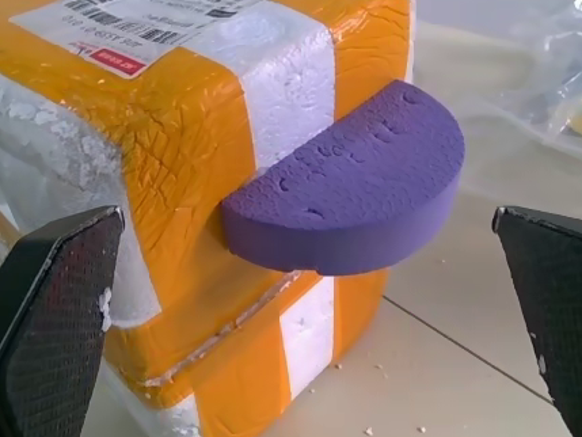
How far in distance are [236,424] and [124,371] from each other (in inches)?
2.96

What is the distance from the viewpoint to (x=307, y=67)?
15.5 centimetres

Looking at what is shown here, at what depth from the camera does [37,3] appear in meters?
0.172

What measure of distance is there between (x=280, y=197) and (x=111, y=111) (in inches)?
2.09

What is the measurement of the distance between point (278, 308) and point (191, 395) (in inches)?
1.87

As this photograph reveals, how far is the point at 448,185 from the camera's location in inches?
6.32

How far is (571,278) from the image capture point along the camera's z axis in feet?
0.276

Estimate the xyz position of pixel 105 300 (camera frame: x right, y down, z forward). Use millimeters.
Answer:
(-32, 14, 91)

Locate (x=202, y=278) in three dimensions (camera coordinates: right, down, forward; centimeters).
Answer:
(-2.7, 1.8, 16.4)

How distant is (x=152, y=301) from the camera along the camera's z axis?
0.496 feet

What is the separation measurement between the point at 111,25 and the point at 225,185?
0.201 ft

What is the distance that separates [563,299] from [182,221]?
0.294 ft

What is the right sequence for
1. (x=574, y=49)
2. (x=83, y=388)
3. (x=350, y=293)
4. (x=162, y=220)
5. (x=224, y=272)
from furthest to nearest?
(x=574, y=49) → (x=350, y=293) → (x=224, y=272) → (x=162, y=220) → (x=83, y=388)

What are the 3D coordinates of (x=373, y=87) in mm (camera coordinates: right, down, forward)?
(28, -45, 186)

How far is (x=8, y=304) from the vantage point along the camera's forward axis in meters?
0.062

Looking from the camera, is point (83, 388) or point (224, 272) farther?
point (224, 272)

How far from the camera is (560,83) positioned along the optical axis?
429 millimetres

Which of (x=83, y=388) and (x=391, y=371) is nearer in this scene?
(x=83, y=388)

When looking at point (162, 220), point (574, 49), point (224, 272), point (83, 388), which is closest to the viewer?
point (83, 388)

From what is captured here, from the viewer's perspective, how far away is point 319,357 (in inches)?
11.17

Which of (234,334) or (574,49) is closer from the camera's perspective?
(234,334)

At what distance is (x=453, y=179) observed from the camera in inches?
6.39
